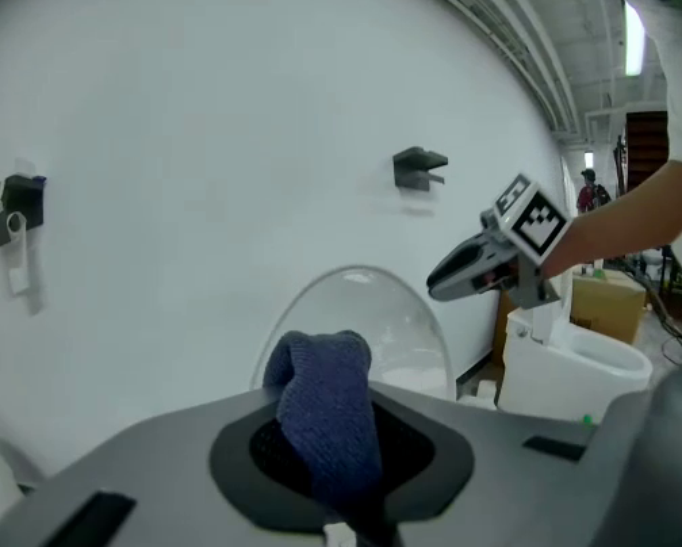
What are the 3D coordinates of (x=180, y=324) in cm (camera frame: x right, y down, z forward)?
(-36.3, 11.2, 38.1)

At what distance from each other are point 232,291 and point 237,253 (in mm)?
88

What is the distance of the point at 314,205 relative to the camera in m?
0.504

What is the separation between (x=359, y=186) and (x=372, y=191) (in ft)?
0.157

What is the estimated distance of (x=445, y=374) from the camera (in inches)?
12.95

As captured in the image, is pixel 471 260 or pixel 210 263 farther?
pixel 210 263

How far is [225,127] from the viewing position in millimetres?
374

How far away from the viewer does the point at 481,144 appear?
2.814 feet

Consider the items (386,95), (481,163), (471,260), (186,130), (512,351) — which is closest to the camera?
(471,260)

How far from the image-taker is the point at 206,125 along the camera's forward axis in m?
0.353

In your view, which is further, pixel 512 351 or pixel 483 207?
pixel 483 207

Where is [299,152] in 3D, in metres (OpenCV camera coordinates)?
(-0.101, -0.304, 0.467)

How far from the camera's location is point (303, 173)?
47.9 centimetres

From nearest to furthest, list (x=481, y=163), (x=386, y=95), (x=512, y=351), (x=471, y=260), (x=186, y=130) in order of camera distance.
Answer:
(x=471, y=260) < (x=186, y=130) < (x=386, y=95) < (x=512, y=351) < (x=481, y=163)

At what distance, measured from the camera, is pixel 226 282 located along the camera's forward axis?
16.74 inches

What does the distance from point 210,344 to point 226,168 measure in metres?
0.409

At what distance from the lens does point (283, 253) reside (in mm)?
481

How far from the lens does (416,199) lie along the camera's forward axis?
0.666m

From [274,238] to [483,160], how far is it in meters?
1.115

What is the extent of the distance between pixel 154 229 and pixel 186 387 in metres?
0.386

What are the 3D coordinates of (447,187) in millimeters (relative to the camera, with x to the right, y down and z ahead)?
(426, -348, 743)

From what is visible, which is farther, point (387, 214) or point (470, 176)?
point (470, 176)

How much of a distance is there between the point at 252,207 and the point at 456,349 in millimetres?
1071
